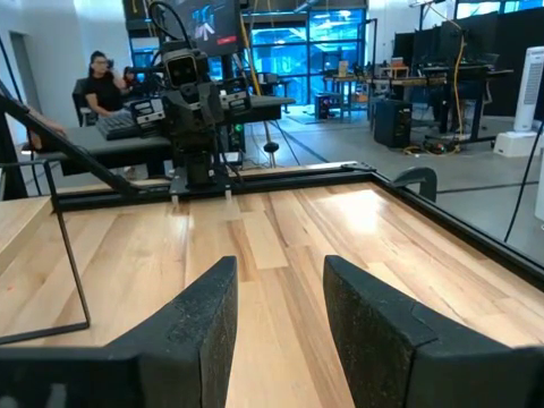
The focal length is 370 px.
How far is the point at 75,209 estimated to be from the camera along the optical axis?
0.71 m

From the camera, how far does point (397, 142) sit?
496.1 cm

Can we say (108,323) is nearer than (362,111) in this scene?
Yes

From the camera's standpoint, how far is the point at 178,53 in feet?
1.78

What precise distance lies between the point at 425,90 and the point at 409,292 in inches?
222.21

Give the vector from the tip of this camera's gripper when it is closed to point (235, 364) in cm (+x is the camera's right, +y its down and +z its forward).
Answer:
(-3.7, 12.3, 21.4)

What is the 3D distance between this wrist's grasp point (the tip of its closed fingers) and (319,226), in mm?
498

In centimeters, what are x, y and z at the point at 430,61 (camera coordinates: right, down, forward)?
(209.7, -189.4, 504.2)

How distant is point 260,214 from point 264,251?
0.444 feet

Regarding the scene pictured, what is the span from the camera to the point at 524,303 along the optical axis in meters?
0.40

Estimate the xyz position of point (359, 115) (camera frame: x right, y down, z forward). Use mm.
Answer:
(1477, -1507, 6367)

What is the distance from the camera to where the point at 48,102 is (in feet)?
17.26

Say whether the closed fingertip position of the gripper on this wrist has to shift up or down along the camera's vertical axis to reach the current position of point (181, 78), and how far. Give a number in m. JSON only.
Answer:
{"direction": "up", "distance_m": 0.213}

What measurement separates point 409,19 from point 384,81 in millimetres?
1049

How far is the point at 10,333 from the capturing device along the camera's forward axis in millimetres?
366

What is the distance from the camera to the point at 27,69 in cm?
504.1

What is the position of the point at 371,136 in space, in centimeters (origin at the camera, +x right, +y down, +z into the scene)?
(147.4, -100.9, 563.3)

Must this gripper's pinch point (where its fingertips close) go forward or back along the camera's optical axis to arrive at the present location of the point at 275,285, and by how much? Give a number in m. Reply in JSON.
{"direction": "forward", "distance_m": 0.333}

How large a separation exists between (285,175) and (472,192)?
3.02m

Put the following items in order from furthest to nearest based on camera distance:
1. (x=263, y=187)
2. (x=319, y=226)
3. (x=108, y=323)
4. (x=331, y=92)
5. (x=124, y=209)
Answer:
(x=331, y=92) → (x=263, y=187) → (x=124, y=209) → (x=319, y=226) → (x=108, y=323)

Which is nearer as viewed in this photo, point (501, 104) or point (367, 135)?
point (501, 104)

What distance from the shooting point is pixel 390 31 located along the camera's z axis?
5.78 meters

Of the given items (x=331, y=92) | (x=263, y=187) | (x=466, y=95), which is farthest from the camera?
(x=331, y=92)

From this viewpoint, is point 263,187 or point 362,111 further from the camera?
point 362,111

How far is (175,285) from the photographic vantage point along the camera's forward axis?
1.470 ft

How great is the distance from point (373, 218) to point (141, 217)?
1.338 feet

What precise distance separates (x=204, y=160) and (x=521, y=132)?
4.72 metres
